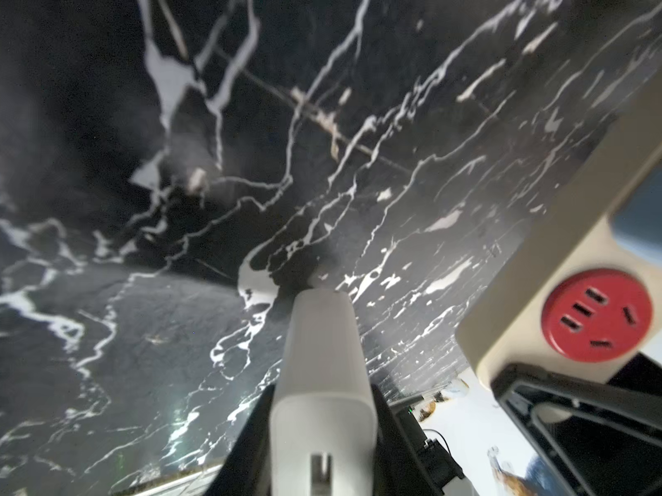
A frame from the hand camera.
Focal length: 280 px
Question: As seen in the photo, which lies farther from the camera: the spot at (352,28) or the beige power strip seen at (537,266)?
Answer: beige power strip seen at (537,266)

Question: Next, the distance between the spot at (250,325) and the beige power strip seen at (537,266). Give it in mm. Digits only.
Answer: 120

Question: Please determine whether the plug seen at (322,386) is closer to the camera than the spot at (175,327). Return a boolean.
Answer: True

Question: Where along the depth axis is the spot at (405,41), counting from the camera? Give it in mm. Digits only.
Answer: 71

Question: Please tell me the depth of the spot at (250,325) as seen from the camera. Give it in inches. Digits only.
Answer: 4.7

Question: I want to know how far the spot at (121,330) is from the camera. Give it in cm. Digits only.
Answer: 8.7

